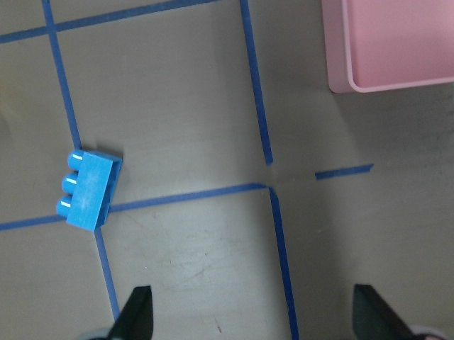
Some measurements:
For alignment with the blue block, how much vertical motion in the tool frame does the gripper need? No need to be exact.

13 millimeters up

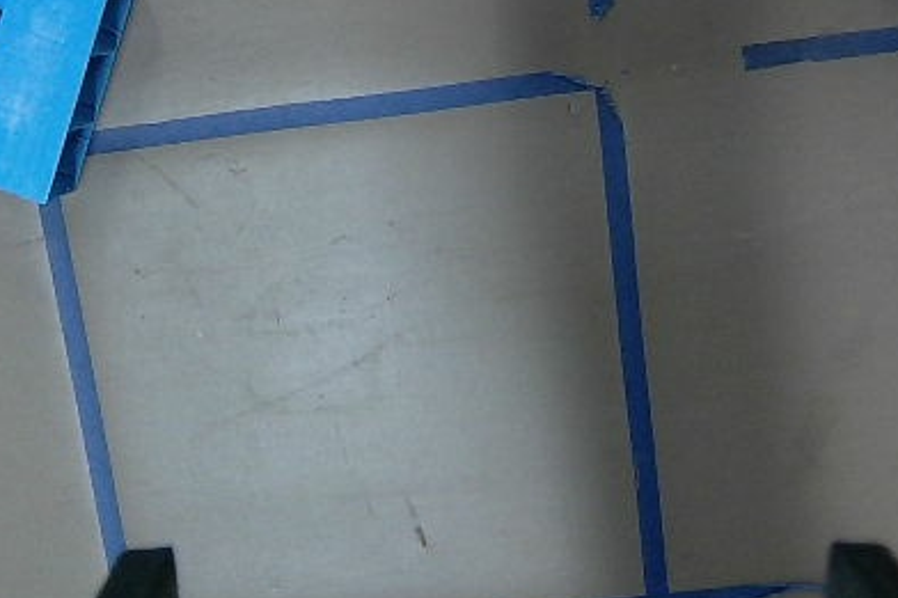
For alignment with the blue block, how much vertical motion in the tool frame does the gripper need?
(A) 74 millimeters down
(B) 74 millimeters up

B

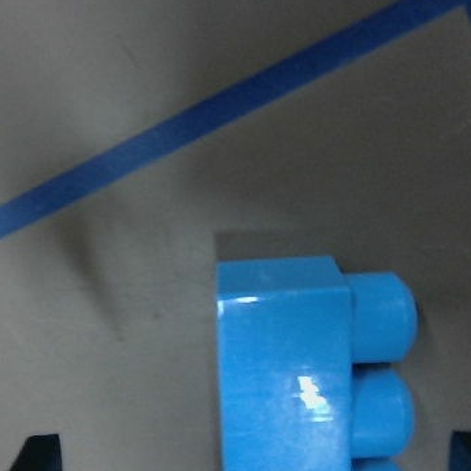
For alignment with the blue block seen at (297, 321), how much vertical motion in the tool frame does the gripper need?
(A) 26 millimeters down
(B) 26 millimeters up

B

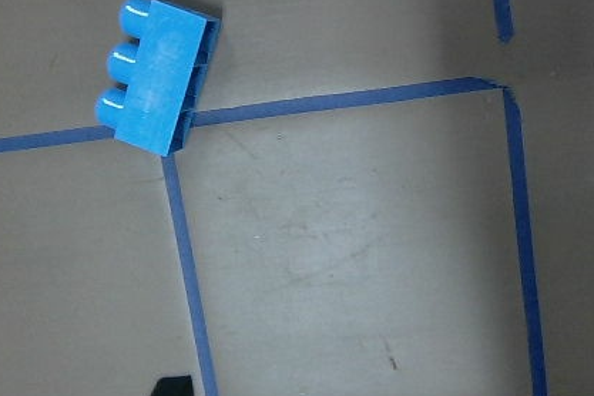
For alignment with the blue block, how much vertical motion in the tool frame does the gripper need?
(A) 77 millimeters down
(B) 77 millimeters up

B

